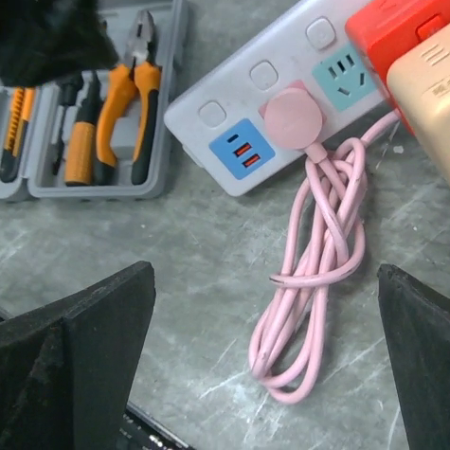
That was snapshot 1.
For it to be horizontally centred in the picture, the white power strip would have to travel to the left.
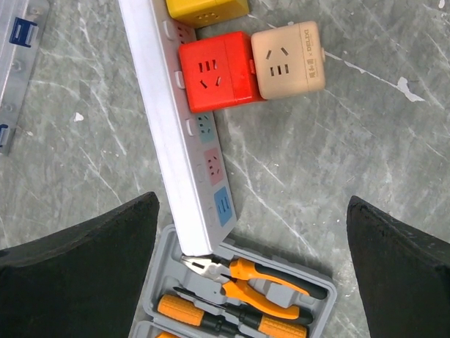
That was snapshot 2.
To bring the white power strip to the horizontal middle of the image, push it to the right.
